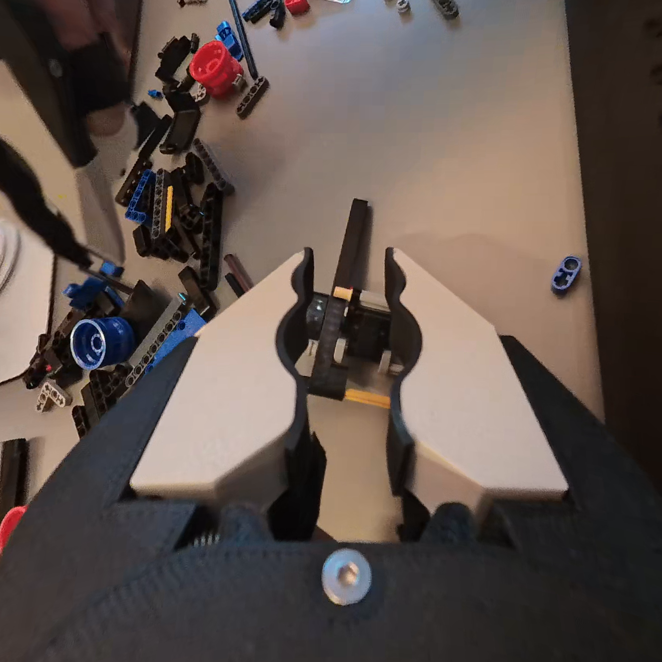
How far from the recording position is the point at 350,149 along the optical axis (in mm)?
222

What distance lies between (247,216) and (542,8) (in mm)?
194

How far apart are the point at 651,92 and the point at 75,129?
0.22 m

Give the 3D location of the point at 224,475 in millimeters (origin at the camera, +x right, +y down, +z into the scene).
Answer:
(-17, 22, 68)

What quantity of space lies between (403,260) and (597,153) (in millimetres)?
104

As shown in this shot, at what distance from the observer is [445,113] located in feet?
0.65

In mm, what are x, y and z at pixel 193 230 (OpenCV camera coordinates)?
(-87, -66, 257)

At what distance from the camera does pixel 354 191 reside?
0.22 m

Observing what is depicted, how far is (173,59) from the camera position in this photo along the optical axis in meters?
0.30

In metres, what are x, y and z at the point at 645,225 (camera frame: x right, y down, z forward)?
(0.113, -0.039, 0.135)

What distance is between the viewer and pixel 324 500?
0.19m

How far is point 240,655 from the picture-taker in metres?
0.05

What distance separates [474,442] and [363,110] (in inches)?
8.39

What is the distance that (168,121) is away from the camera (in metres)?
0.30

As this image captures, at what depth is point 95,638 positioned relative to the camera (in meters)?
0.05

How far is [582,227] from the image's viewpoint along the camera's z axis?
161mm
